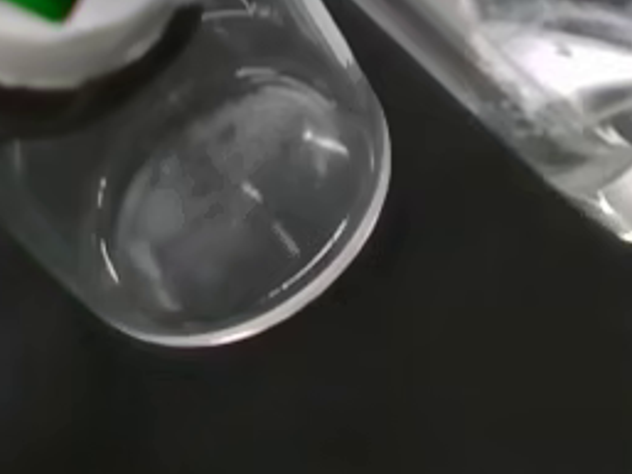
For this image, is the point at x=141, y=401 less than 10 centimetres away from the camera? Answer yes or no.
No.
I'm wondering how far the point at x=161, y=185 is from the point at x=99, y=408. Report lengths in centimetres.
Estimated: 5 centimetres.
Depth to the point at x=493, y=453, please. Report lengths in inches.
Around 9 inches.
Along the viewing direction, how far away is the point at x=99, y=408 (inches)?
I'd estimate 10 inches.
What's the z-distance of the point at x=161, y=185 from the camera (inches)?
11 inches or so.
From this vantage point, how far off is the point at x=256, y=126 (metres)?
About 0.29 metres.
